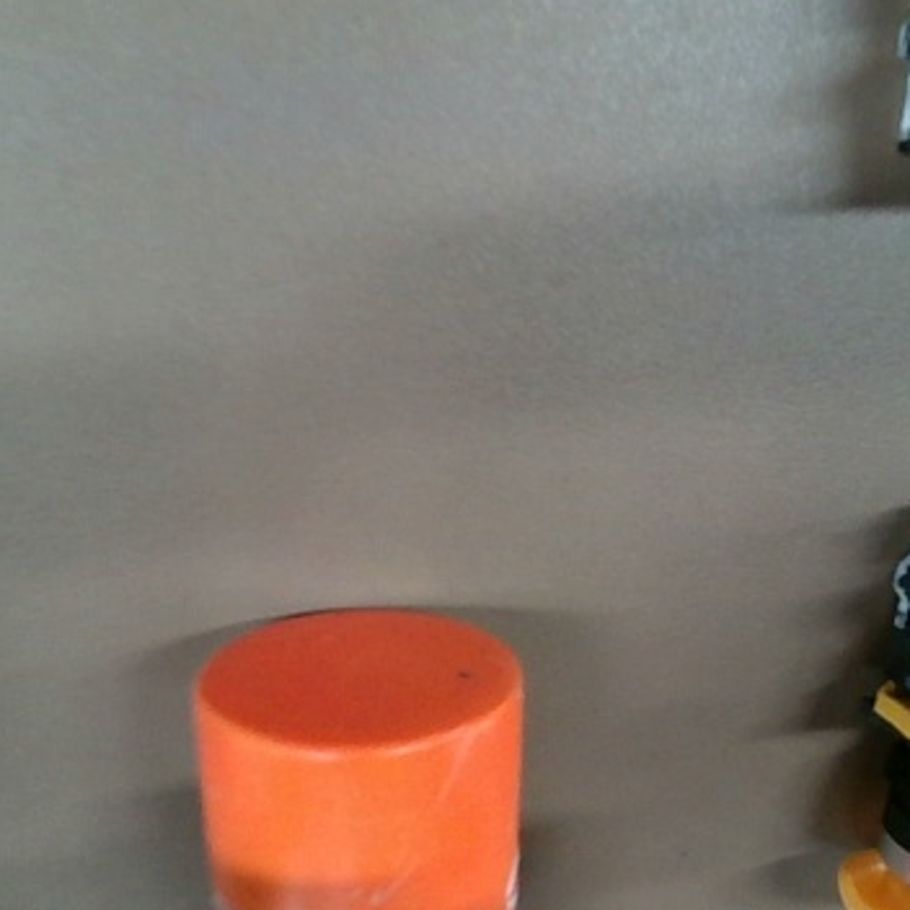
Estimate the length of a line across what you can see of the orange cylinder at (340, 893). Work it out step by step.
Physical span ≈ 4.3 cm
Endpoints: (215, 893), (515, 893)
Span in pixels = 515 - 215 = 300 px
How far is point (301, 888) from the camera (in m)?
0.13
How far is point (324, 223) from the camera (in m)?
0.14
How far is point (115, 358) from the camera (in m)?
0.14
